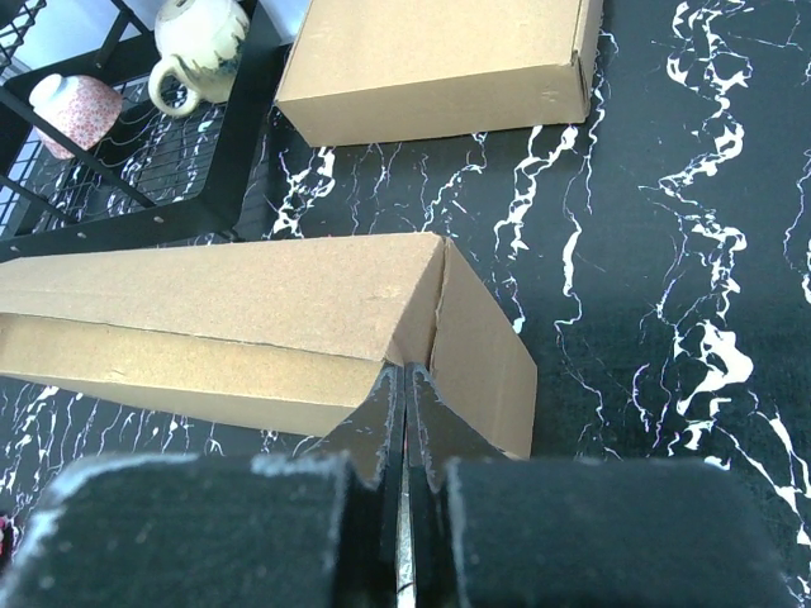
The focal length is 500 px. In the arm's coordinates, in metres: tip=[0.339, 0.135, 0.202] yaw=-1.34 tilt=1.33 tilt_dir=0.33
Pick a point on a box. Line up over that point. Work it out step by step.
Box: at (393, 70)
Going straight down, the gripper lands at: (404, 374)
Gap right in the image ≈ -0.060 m
Gap up in the image ≈ 0.290 m
Image right, in the arm's axes = (cos(yaw), sin(yaw)) = (cos(-1.34), sin(-1.34)) = (0.229, -0.973)
Image up, in the arm's axes = (-sin(yaw), cos(yaw)) = (0.973, 0.229)
Move = gap right · image right + gap up · image up = -0.060 · (0.229, -0.973) + 0.290 · (0.973, 0.229) = (0.268, 0.125) m
Target = tip + move = (0.339, 0.135) + (0.268, 0.125) = (0.607, 0.260) m
Distance to move = √(0.268² + 0.125²) = 0.296 m
Lined up to begin with (within 0.02 m)? 0.296 ≥ 0.02, so no
